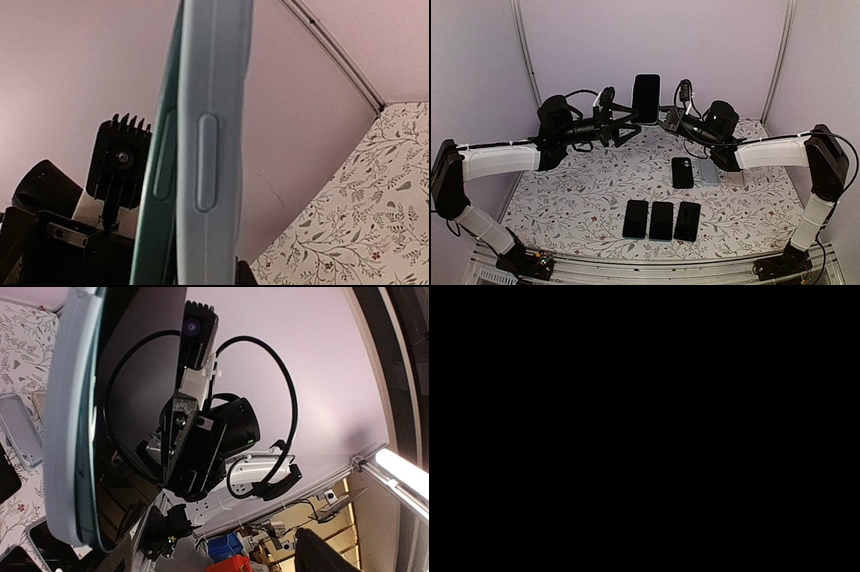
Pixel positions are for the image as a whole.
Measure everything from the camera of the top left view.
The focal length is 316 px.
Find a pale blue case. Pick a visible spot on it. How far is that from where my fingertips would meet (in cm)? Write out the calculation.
Where the fingertips would meet: at (217, 274), depth ≈ 9.3 cm
Pale blue case: at (210, 123), depth ≈ 5.1 cm
Forward = object depth − fingertip depth = 5.1 − 9.3 = -4.2 cm
Right of the fingertips ≈ -0.2 cm
Down from the fingertips ≈ -5.1 cm
Distance = √(forward² + right² + down²) = √((-4.2)² + (-0.2)² + (-5.1)²) = 6.6 cm
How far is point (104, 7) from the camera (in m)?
0.654
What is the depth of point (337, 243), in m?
0.486
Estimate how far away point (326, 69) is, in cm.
75.0
